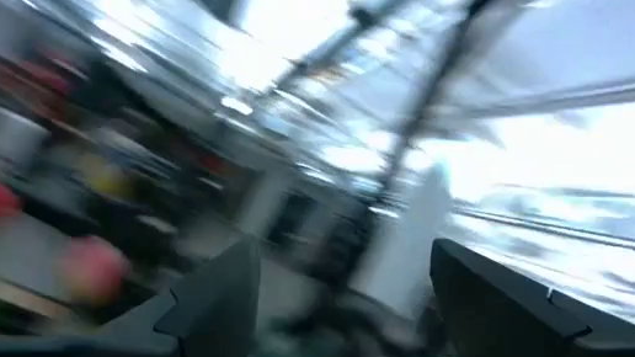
<question>How far does the camera sit from point <196, 315>?
(a) 13.3 centimetres
(b) 3.0 centimetres
(c) 6.3 centimetres
(d) 1.4 centimetres</question>
<answer>(c)</answer>
<question>What's the camera depth reading for point <479, 330>?
(a) 4.3 centimetres
(b) 8.1 centimetres</question>
<answer>(b)</answer>
<question>Need depth of point <494, 324> from the camera.
(a) 15.9 centimetres
(b) 7.6 centimetres</question>
<answer>(b)</answer>
<question>Work out whether point <558, 303> or point <441, 257> is the more distant one.
(a) point <441, 257>
(b) point <558, 303></question>
<answer>(a)</answer>
<question>Distance of point <460, 276> from the lens?
(a) 8.9 centimetres
(b) 24.3 centimetres
(c) 14.7 centimetres</question>
<answer>(a)</answer>
